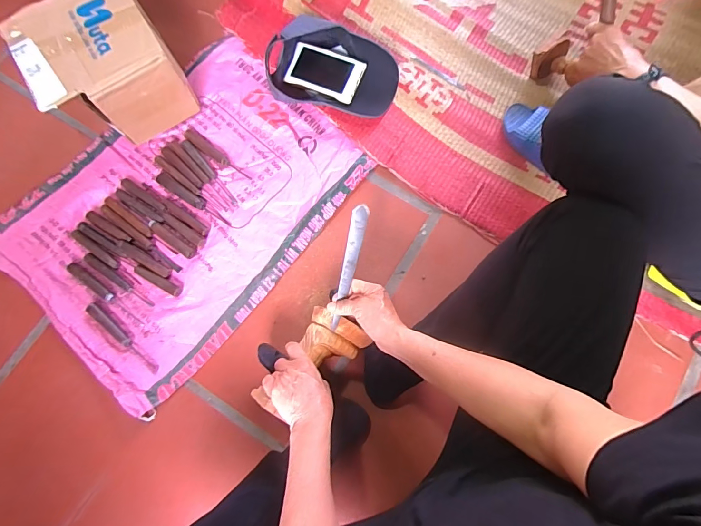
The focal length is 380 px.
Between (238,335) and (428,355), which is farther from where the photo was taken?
(238,335)

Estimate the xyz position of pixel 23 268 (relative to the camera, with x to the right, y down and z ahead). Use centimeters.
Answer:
(-59.9, 1.0, 69.7)

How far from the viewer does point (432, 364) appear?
1.478ft

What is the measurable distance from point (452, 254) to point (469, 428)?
329 millimetres

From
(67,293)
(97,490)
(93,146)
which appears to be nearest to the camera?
(97,490)

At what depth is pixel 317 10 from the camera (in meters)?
0.822

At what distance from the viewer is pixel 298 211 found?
0.730m

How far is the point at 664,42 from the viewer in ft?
2.624

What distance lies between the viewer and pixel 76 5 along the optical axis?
2.167 ft

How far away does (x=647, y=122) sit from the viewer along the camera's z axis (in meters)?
0.359

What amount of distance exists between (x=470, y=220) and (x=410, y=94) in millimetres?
294

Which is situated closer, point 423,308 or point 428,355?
point 428,355

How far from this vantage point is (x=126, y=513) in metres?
0.610

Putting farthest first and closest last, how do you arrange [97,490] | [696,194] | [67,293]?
[67,293] → [97,490] → [696,194]

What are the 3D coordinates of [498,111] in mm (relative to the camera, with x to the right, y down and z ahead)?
(307, -314, 788)

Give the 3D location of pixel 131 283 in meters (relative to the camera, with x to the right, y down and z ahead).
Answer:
(-0.412, 0.039, 0.715)

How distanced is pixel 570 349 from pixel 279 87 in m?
0.688

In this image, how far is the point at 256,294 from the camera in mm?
705

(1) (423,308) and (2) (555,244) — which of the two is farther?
(1) (423,308)

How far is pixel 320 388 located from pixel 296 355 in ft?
0.213

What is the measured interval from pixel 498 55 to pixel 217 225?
27.05 inches

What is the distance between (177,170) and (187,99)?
0.461 ft

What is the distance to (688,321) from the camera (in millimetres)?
672
